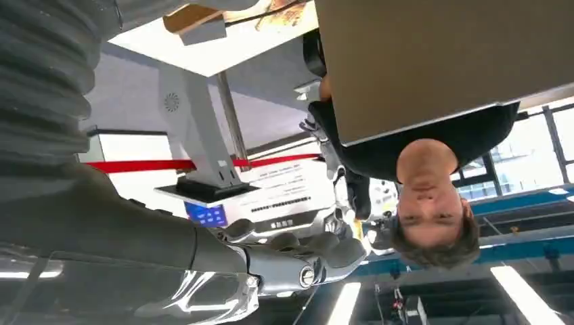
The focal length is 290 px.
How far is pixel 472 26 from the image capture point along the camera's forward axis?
0.234 metres

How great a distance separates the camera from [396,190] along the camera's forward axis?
2.033 meters

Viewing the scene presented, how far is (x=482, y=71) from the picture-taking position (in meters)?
0.229

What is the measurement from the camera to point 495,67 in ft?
0.734
